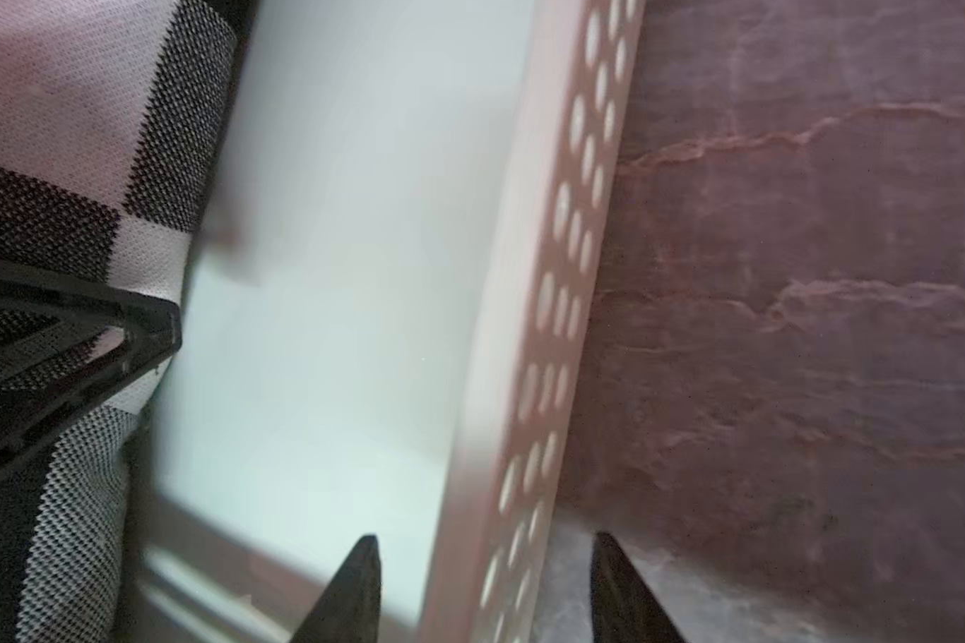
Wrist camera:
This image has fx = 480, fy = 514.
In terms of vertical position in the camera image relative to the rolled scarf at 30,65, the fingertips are further down.
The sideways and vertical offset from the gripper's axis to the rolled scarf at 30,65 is 14 cm left and 8 cm up.
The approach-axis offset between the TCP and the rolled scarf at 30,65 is 9 cm.
